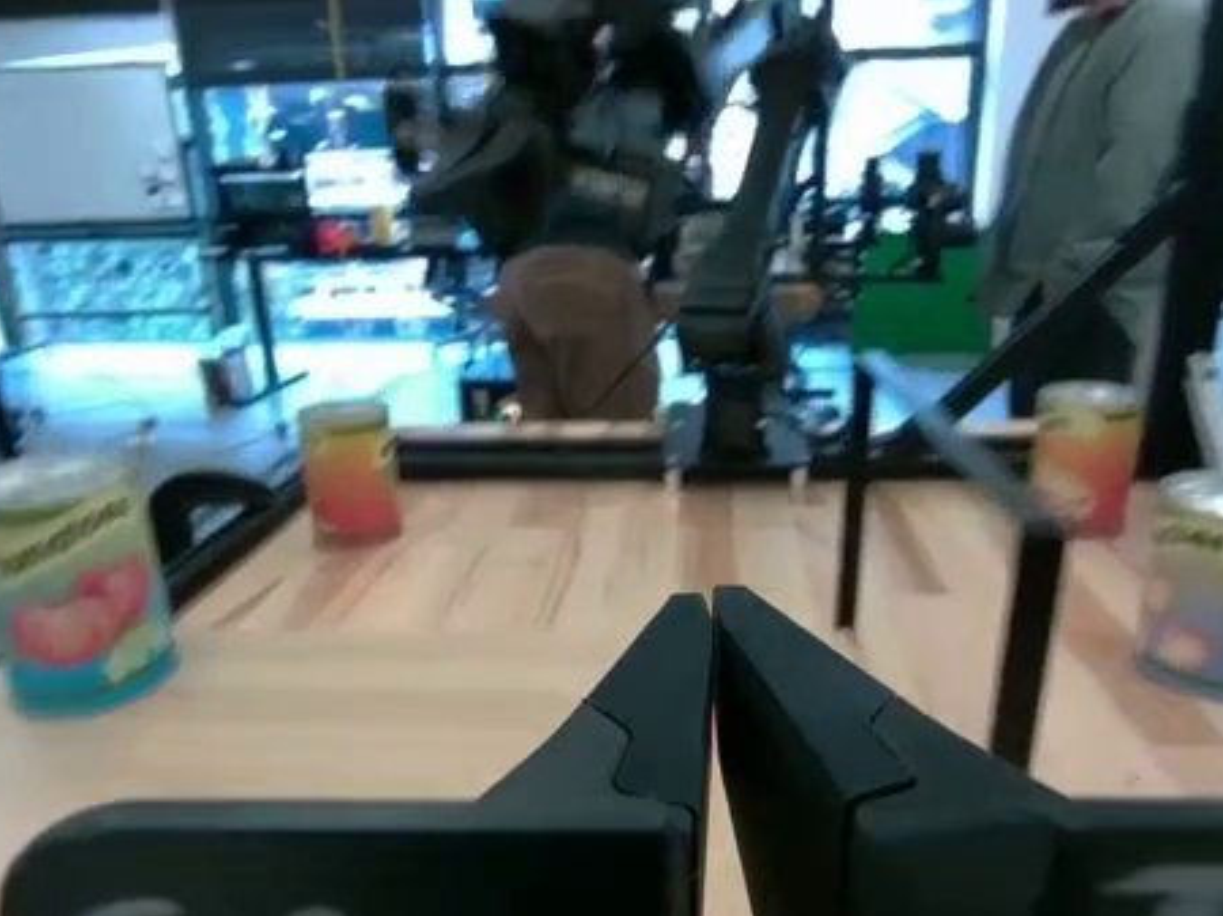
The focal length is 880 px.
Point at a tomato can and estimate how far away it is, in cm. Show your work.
Position in the image: (1088, 409)
Edges: (1087, 381), (1087, 536)
Apparent size = 536 − 381 = 155 px
Physical size ≈ 10.9 cm
Distance = focal length × physical size ÷ apparent size = 880 × 10.9 ÷ 155 = 61.9 cm
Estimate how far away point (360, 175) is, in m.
3.852
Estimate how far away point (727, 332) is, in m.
0.713
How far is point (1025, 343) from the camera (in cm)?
71.7
